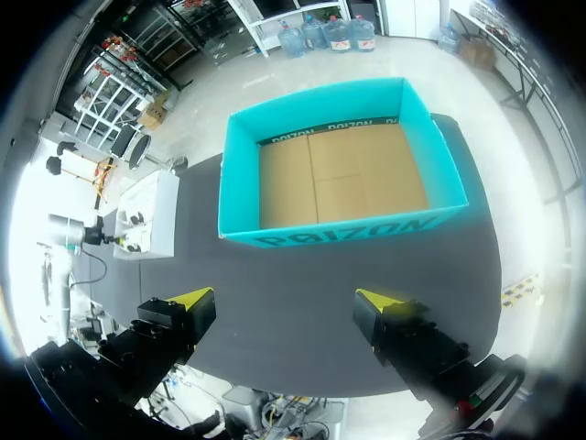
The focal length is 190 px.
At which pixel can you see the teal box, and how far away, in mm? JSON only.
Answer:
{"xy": [334, 229], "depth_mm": 277}

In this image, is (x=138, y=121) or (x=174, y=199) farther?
(x=138, y=121)

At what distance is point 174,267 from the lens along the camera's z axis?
1.805 feet

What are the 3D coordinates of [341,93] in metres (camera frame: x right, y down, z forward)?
(0.114, -0.267, 0.327)

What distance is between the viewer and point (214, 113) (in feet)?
6.253

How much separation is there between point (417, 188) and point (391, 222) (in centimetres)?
18.7

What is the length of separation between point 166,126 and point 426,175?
3.266m

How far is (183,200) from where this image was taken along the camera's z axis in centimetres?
59.4

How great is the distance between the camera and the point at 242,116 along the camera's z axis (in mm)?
389

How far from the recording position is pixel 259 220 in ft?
1.509

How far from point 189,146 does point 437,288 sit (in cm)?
240.4

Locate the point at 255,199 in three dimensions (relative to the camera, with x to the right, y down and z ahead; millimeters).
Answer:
(-75, -55, 455)

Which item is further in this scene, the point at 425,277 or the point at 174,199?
the point at 174,199

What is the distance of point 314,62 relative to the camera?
1589 mm

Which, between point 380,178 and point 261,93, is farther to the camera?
point 261,93

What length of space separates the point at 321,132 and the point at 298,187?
0.532 ft

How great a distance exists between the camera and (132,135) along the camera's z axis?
4.281ft

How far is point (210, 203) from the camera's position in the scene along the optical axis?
543mm
